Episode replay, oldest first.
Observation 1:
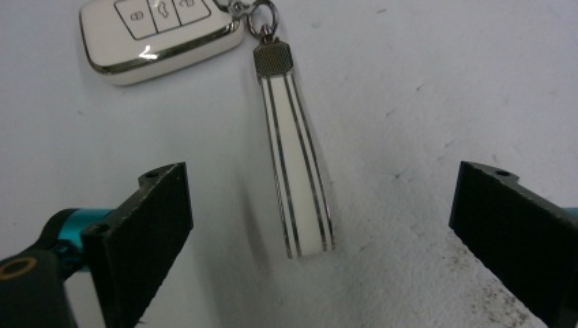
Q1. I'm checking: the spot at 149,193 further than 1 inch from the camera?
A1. yep

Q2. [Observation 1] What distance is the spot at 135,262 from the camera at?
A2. About 2.6 inches from the camera.

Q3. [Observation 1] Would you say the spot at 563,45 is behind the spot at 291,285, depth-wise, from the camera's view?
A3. yep

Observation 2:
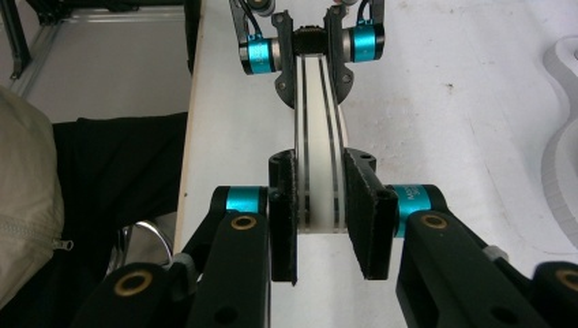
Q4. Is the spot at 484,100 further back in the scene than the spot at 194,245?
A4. yep

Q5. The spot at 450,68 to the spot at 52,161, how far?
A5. Roughly 17.9 inches in a straight line.

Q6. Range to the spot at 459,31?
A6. The camera is 12.9 inches from the spot at 459,31.

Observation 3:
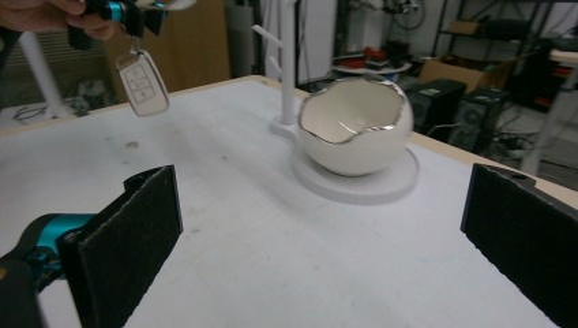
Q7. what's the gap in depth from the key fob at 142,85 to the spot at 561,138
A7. It's 59.4 inches deeper.

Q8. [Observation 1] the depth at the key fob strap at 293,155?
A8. The key fob strap at 293,155 sits about 4.6 inches away.

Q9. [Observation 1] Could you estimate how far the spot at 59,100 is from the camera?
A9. Around 5.3 inches.

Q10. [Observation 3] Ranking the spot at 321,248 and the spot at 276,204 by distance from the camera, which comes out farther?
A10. I'd go with the spot at 276,204.

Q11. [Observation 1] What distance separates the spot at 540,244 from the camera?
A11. Estimated at 2.5 inches.

